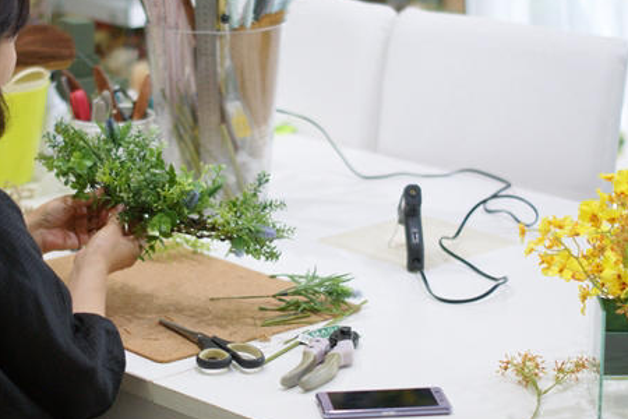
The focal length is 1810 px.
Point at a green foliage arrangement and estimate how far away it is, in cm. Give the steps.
Pixel: (162, 190)
Opposite edges: (48, 143), (282, 238)
Apparent size = √((282 − 48)² + (238 − 143)²) = 253 px
True size ≈ 30.8 cm
Distance = focal length × true size / apparent size = 1810 × 30.8 / 253 = 220.3 cm
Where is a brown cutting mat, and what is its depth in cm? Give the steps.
Pixel: (183, 302)
Opposite edges: (57, 274), (272, 305)
Apparent size = √((272 − 57)² + (305 − 274)²) = 217 px
True size ≈ 27.0 cm
Distance = focal length × true size / apparent size = 1810 × 27.0 / 217 = 225.2 cm
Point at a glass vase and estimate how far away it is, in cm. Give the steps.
Pixel: (217, 97)
Opposite edges: (207, 31), (232, 193)
Apparent size = √((232 − 207)² + (193 − 31)²) = 164 px
True size ≈ 23.0 cm
Distance = focal length × true size / apparent size = 1810 × 23.0 / 164 = 253.8 cm
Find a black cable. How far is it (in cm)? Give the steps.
Pixel: (461, 224)
Opposite edges: (277, 109), (505, 277)
Apparent size = √((505 − 277)² + (277 − 109)²) = 283 px
True size ≈ 43.1 cm
Distance = focal length × true size / apparent size = 1810 × 43.1 / 283 = 275.7 cm
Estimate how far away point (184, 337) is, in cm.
213.8
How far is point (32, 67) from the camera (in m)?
2.718
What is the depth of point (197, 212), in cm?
220.4
